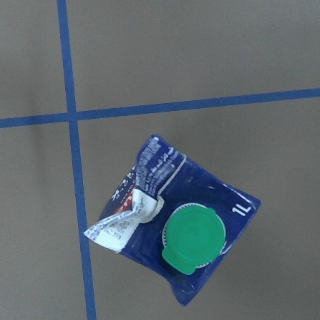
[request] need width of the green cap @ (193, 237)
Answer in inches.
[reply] 1.4 inches
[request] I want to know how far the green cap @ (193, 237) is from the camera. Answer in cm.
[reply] 17.1 centimeters
